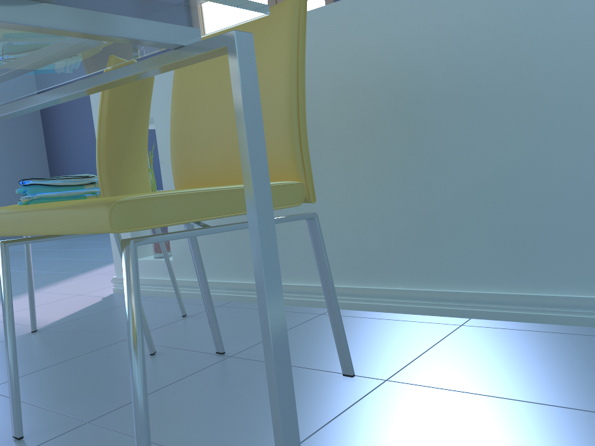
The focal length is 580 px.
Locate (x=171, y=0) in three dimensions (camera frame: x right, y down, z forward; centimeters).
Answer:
(-13, -23, 60)

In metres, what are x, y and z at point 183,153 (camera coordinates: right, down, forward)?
(-0.23, -0.14, 1.18)

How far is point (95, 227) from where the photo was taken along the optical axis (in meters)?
0.71

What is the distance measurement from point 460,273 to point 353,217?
0.31 m

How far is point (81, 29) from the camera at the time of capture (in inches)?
23.3

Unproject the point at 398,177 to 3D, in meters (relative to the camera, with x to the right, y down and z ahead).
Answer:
(0.25, -0.11, 1.43)

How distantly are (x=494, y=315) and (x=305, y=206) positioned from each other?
579 mm

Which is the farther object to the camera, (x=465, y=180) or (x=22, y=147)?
(x=22, y=147)

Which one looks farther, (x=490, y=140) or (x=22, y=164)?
(x=22, y=164)

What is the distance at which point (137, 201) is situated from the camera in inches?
28.1

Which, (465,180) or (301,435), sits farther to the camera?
(465,180)

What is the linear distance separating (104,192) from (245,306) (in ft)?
1.98

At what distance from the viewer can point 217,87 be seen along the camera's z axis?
1.13 meters

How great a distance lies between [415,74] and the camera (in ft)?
4.49

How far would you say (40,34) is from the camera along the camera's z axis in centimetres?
67

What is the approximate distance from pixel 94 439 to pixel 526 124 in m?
1.03

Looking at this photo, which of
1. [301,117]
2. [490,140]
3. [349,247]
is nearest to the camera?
[301,117]

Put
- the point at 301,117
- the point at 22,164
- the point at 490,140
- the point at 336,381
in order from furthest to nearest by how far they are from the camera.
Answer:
the point at 22,164
the point at 490,140
the point at 336,381
the point at 301,117

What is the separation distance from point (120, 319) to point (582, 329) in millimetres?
1259

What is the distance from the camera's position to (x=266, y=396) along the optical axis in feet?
3.35

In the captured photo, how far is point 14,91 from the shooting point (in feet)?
3.28

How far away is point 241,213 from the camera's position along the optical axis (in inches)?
33.8

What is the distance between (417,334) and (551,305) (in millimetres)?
291
